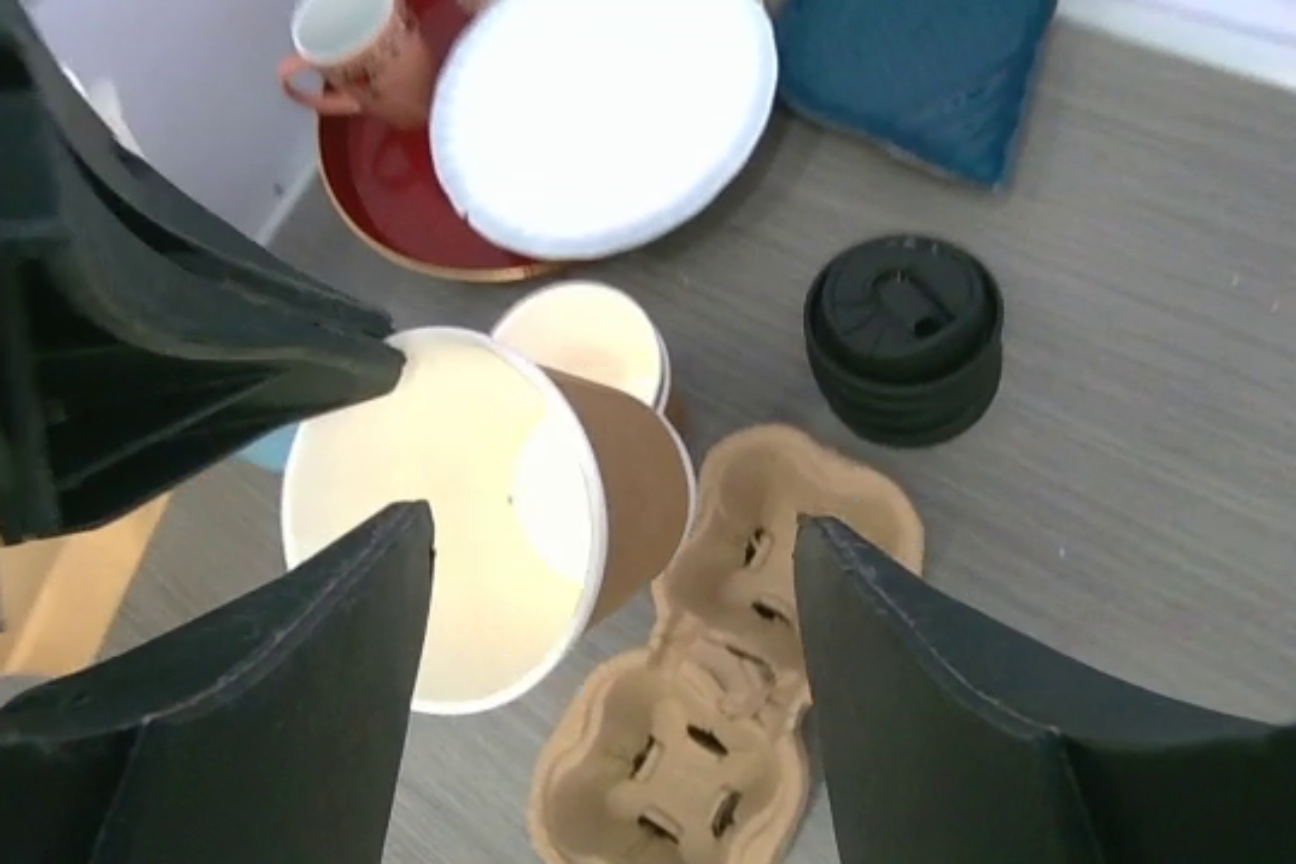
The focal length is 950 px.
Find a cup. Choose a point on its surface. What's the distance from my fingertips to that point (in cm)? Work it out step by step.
Where the fingertips would meet: pixel (608, 538), depth ≈ 14.9 cm
Cup: pixel (358, 37), depth ≈ 56.3 cm
Forward = object depth - fingertip depth = 56.3 - 14.9 = 41.4 cm
Right of the fingertips ≈ -15.8 cm
Down from the fingertips ≈ -24.9 cm
Total distance = √(forward² + right² + down²) = √(41.4² + (-15.8)² + (-24.9)²) = 50.8 cm
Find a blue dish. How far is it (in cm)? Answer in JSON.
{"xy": [915, 15], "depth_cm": 51.3}
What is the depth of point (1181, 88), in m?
0.484
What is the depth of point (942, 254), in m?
0.428
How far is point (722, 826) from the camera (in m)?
0.415
